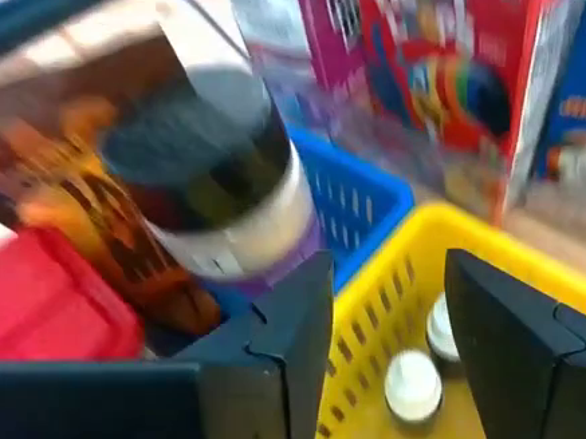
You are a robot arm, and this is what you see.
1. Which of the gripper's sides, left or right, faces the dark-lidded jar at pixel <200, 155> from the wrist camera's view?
left
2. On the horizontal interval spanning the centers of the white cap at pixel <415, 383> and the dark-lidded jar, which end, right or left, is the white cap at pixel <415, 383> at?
right
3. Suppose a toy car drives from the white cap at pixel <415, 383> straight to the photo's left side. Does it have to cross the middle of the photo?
yes
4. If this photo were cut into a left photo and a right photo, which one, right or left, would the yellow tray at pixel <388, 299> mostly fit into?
right
